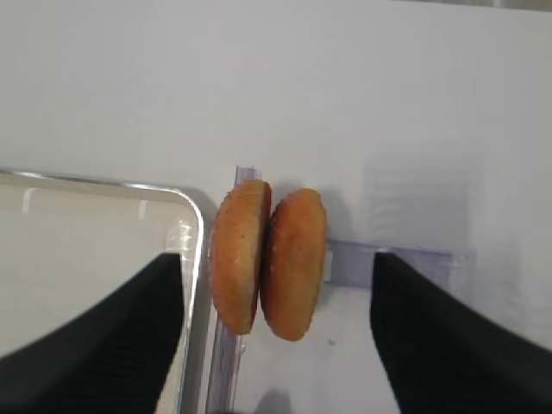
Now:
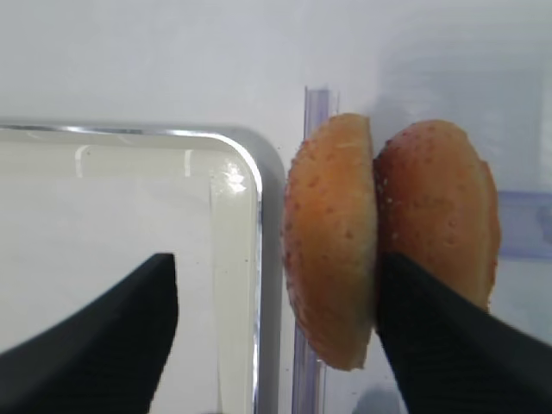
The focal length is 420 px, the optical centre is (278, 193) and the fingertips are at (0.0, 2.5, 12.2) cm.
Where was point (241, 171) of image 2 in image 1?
[191, 219]
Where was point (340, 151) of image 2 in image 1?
[246, 195]
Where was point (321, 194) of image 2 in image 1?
[232, 217]
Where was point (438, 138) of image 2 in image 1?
[301, 196]
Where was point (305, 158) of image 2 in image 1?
[227, 199]
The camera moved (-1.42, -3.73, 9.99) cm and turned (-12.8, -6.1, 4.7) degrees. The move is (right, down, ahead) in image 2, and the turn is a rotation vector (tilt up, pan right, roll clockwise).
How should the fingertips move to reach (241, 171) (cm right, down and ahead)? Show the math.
Same point in image 1: (191, 219)
Lens distortion: small
Corrected for the turn = (191, 219) rotated by (12.8, 6.1, -4.7) degrees = (235, 130)
Shift in y = 130 - 171 = -41 px
Pixels from centre = 130 - 193 = -63 px
Depth = (focal length * move down - pixels from centre * move ahead) / shift = (420 * (-3.73) - (-63) * 9.99) / (-41) = (-1566.6 - (-629.37)) / (-41) = -937.23 / (-41) = 22.9 cm
Right of the camera = (x - centre x) * depth / focal length = (241 - 278) * 22.9 / 420 = -2.0 cm
Down from the camera = (y - centre y) * depth / focal length = (171 - 193) * 22.9 / 420 = -1.2 cm
Offset = (right, down, depth) - fingertips = (-2.0, -1.2, 22.9) - (0.0, 2.5, 12.2) = (-2.0, -3.7, 10.7) cm
Is that point where the fingertips would close? no
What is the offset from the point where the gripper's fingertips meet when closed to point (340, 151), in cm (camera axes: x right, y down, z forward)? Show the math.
Same point in image 1: (246, 195)
Lens distortion: small
Corrected for the turn = (246, 195) rotated by (12.8, 6.1, -4.7) degrees = (287, 101)
Shift in x = 287 - 340 = -53 px
Pixels from centre = 287 - 278 = 9 px
Depth = (focal length * move right - pixels from centre * move ahead) / shift = (420 * (-1.42) - 9 * 9.99) / (-53) = (-596.4 - 89.91) / (-53) = -686.31 / (-53) = 12.9 cm
Right of the camera = (x - centre x) * depth / focal length = (340 - 278) * 12.9 / 420 = 1.9 cm
Down from the camera = (y - centre y) * depth / focal length = (151 - 193) * 12.9 / 420 = -1.3 cm
Offset = (right, down, depth) - fingertips = (1.9, -1.3, 12.9) - (0.0, 2.5, 12.2) = (1.9, -3.8, 0.7) cm
Is that point where the fingertips would close? no
